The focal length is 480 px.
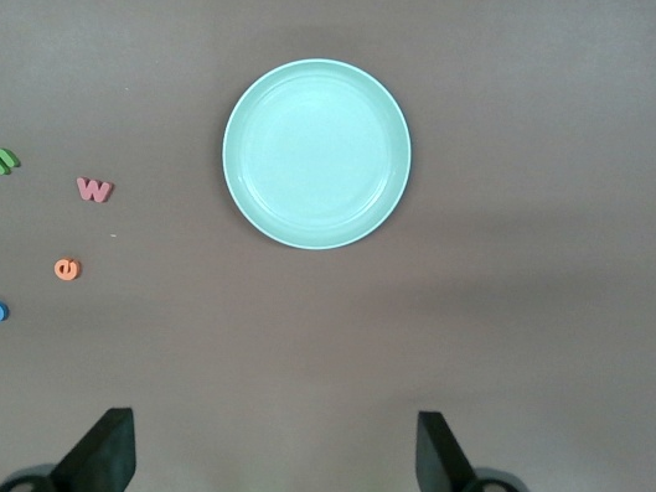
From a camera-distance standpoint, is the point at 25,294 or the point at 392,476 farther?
the point at 392,476

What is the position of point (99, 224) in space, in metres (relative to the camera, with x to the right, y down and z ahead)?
(-0.261, -0.024, 0.537)

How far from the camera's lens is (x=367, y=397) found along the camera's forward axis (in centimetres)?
61.5

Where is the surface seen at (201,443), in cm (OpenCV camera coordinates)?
(-16.7, 26.0, 62.3)

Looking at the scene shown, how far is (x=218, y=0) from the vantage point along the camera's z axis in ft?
1.581

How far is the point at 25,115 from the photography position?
0.501 meters

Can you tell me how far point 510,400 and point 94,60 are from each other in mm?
636

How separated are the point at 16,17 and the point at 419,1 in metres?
0.412

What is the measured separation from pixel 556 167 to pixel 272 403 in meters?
0.443

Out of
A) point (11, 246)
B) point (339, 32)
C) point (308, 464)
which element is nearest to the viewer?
point (339, 32)

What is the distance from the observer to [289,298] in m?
0.573

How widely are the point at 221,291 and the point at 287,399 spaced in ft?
0.545

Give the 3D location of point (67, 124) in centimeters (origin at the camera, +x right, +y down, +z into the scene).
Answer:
(-28.2, -13.1, 50.6)

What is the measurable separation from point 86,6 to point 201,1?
11.8 cm

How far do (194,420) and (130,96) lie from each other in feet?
1.325

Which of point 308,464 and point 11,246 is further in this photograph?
point 308,464

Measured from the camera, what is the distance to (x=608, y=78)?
20.58 inches

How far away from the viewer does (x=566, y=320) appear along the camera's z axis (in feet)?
1.965

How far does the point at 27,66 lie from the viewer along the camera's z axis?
0.488 m

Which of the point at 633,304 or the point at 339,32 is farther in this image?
the point at 633,304

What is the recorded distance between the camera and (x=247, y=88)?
0.507 meters

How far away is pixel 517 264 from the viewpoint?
0.576m

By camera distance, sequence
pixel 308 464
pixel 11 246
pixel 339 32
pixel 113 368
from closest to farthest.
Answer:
pixel 339 32, pixel 11 246, pixel 113 368, pixel 308 464
